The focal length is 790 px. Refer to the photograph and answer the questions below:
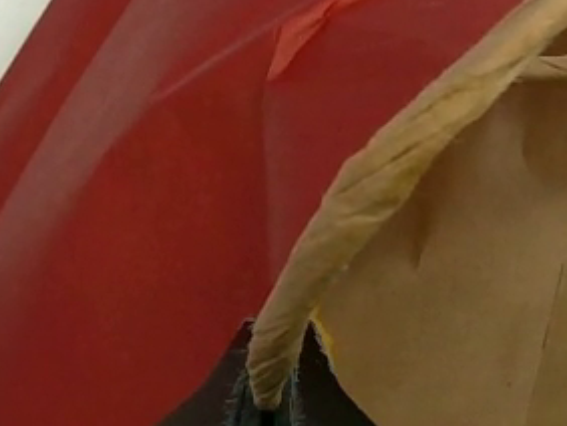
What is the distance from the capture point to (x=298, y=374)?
0.362 feet

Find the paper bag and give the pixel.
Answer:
[143, 169]

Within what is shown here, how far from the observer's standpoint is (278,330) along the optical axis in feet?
0.383

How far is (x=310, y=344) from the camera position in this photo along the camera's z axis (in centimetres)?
12.6

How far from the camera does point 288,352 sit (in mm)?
118
